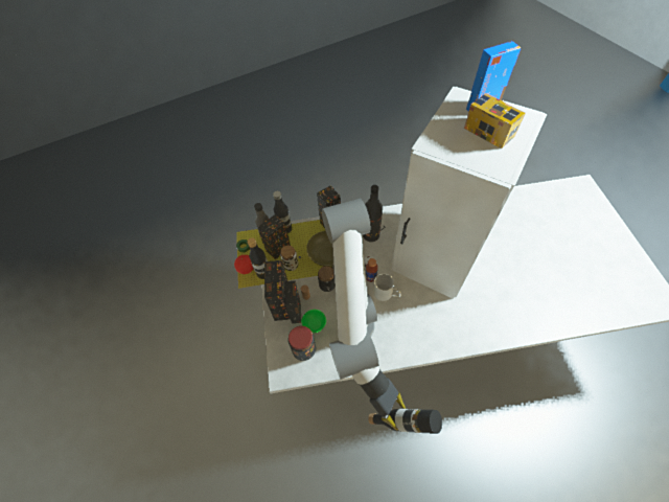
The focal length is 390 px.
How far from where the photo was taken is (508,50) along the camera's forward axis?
3.207 feet

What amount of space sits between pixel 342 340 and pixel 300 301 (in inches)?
19.85

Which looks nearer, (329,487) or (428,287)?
(428,287)

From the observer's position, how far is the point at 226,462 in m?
1.781

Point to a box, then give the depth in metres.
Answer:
(274, 235), 1.510 metres

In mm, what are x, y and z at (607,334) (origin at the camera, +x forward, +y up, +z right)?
(2042, -437, 1436)

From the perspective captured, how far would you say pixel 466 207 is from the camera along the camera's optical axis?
1094 millimetres

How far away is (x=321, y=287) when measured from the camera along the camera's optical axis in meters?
1.513

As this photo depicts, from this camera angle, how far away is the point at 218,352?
206.1 cm

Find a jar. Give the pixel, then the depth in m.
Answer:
(326, 278), 1.459 m

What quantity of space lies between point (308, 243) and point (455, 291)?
0.607m

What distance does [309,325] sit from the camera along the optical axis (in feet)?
4.792

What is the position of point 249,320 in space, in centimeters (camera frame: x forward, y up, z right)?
(215.5, -38.6, -47.2)

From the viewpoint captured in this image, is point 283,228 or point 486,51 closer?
point 486,51

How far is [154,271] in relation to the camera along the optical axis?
2.349 meters

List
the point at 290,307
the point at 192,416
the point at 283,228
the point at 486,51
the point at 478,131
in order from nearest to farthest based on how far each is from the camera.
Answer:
1. the point at 486,51
2. the point at 478,131
3. the point at 290,307
4. the point at 283,228
5. the point at 192,416

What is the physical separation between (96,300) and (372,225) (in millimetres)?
1729

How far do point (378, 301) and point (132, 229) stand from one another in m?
1.834

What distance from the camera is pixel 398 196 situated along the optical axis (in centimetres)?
259.9
